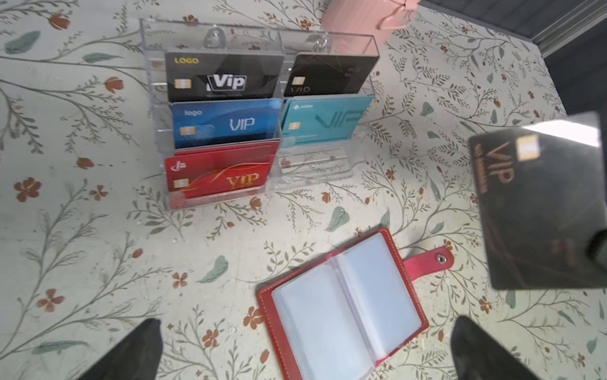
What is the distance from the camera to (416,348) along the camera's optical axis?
31.0 centimetres

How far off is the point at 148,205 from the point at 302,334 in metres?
0.168

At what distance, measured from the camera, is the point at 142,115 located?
0.876ft

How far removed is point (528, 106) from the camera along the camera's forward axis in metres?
0.532

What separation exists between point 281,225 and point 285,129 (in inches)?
3.44

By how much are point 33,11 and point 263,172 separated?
249 millimetres

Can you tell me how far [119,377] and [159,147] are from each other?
7.76 inches

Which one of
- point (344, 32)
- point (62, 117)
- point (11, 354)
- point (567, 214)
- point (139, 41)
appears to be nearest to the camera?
point (567, 214)

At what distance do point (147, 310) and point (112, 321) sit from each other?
0.023 m

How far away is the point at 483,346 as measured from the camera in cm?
8.2

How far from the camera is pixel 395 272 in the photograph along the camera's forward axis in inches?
12.28

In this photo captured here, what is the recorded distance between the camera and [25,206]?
0.219 meters

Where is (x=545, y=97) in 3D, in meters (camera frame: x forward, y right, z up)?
(0.565, 0.480, 0.172)

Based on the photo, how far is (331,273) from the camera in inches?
11.25

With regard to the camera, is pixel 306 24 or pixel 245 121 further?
pixel 306 24

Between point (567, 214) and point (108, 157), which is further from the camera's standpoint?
point (108, 157)

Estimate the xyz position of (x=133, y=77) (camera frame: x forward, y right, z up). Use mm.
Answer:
(272, -162, 101)

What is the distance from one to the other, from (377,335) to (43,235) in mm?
286

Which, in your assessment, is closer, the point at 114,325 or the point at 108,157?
the point at 114,325

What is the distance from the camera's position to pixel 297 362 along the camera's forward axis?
0.838ft

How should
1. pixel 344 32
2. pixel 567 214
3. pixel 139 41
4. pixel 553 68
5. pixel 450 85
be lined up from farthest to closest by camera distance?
1. pixel 553 68
2. pixel 450 85
3. pixel 344 32
4. pixel 139 41
5. pixel 567 214

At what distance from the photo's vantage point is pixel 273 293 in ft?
0.865

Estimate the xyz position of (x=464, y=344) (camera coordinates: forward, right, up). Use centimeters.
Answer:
(9.0, 4.8, -4.2)
